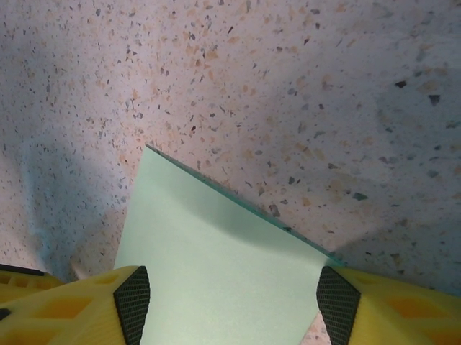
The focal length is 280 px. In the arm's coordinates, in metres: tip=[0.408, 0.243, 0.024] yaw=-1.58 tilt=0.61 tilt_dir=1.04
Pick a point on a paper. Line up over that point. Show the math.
Paper: at (234, 279)
Going straight down, the gripper lands at: (257, 261)
Error right in the picture ≈ -0.011 m
Error up in the picture ≈ -0.010 m
Picture right, in the arm's axes = (cos(yaw), sin(yaw)) = (cos(-1.58), sin(-1.58)) = (-0.009, -1.000)
Picture up, in the arm's axes = (-sin(yaw), cos(yaw)) = (1.000, -0.009)
Move = error right · picture right + error up · picture up = -0.011 · (-0.009, -1.000) + (-0.010) · (1.000, -0.009) = (-0.010, 0.011) m
Goal = tip + move = (0.408, 0.243) + (-0.010, 0.011) = (0.398, 0.254) m
Length of the move = √((-0.010)² + 0.011²) = 0.015 m
Lined up before moving (within 0.02 m)? 0.015 < 0.02, so yes
